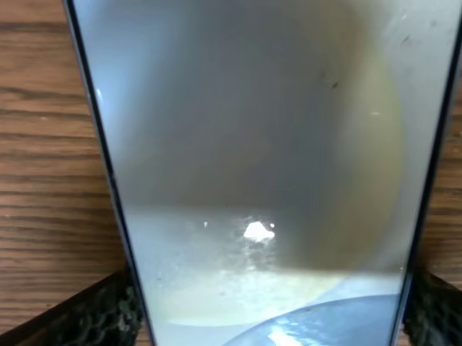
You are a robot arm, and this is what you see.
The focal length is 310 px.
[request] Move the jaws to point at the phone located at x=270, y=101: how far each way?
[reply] Left 0 mm / up 57 mm.
